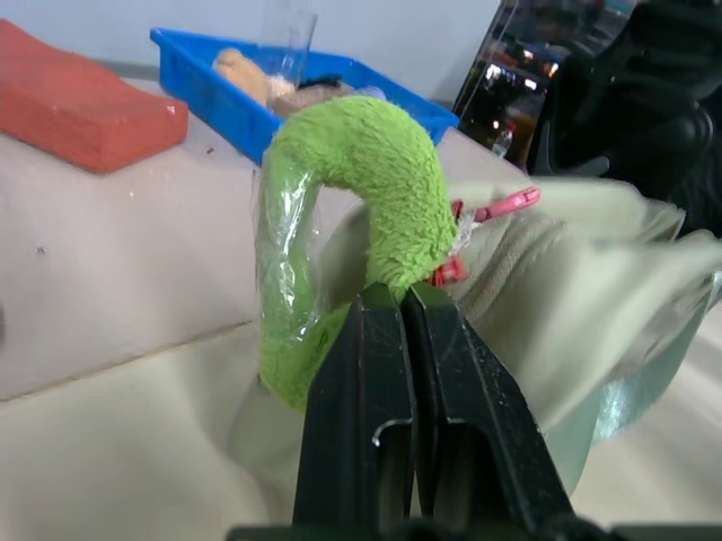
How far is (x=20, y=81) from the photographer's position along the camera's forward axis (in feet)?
1.135

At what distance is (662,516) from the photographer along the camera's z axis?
0.878 ft

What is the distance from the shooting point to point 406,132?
102mm

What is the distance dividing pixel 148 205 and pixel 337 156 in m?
0.294

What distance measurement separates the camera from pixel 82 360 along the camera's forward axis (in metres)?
0.224

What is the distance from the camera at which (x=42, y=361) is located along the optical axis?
0.216 meters

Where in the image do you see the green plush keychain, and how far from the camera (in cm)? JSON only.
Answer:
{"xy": [408, 205], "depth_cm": 10.1}

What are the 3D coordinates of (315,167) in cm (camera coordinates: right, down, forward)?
(-1.1, -2.5, 10.5)

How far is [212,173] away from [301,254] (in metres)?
0.348

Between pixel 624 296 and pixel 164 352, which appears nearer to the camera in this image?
pixel 624 296

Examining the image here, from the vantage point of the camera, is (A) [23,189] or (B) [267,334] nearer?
(B) [267,334]

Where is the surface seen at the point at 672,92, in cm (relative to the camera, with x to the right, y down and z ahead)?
(56.7, -32.9, 79.7)

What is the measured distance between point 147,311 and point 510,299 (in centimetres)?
22.3

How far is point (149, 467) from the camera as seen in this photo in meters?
0.194

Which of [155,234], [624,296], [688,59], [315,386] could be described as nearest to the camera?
[315,386]

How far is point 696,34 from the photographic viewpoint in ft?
2.525

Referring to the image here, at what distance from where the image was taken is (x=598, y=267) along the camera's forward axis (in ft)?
0.358

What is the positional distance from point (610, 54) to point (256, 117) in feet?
2.616
